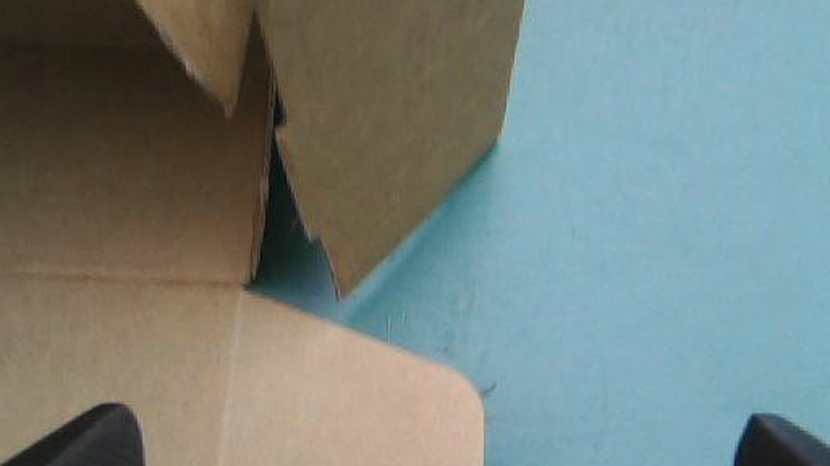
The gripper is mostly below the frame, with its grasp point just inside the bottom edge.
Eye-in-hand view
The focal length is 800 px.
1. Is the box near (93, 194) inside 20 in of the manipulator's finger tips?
yes
